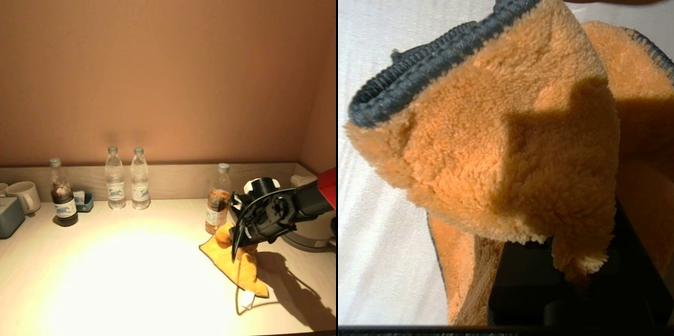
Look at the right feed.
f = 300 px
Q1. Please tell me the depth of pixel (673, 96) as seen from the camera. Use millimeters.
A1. 103 mm

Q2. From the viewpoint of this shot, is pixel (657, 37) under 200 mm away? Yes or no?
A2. yes

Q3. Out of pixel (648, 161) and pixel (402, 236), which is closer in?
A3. pixel (648, 161)

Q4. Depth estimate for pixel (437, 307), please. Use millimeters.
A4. 184 mm

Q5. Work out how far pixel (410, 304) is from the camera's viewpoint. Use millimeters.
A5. 186 mm

